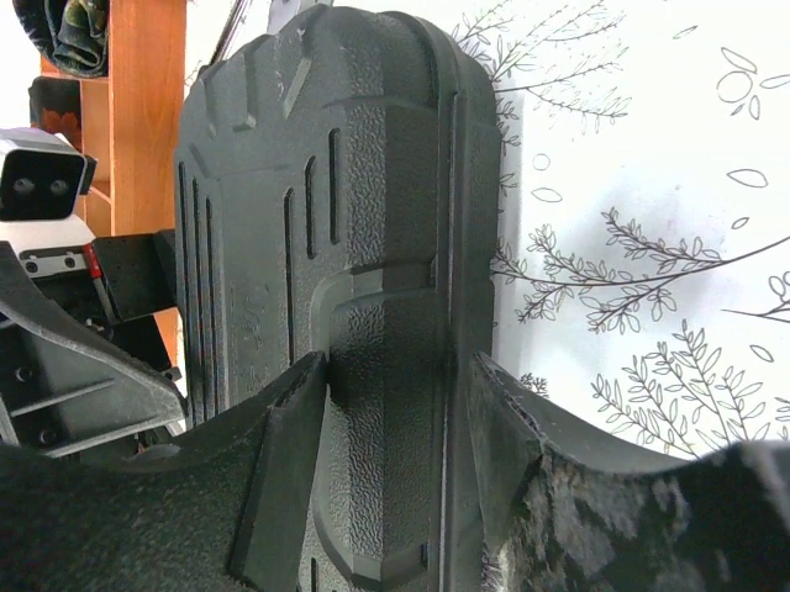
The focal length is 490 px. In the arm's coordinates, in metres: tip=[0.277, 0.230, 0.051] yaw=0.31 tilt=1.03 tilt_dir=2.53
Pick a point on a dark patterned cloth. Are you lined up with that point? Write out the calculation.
Dark patterned cloth: pixel (67, 30)
Where the gripper would land if lowered vertically: (397, 361)
Gap right in the image ≈ -0.286 m
Gap up in the image ≈ 0.178 m
Image right, in the arm's axes = (cos(yaw), sin(yaw)) = (cos(0.31), sin(0.31)) = (0.952, 0.305)
Image up, in the arm's axes = (-sin(yaw), cos(yaw)) = (-0.305, 0.952)
Move = gap right * image right + gap up * image up = -0.286 * (0.952, 0.305) + 0.178 * (-0.305, 0.952) = (-0.327, 0.082) m
Goal = tip + move = (0.277, 0.230) + (-0.327, 0.082) = (-0.050, 0.312) m
Distance to move = sqrt((-0.327)^2 + 0.082^2) = 0.337 m
Lined up (within 0.02 m)? 0.337 >= 0.02, so no
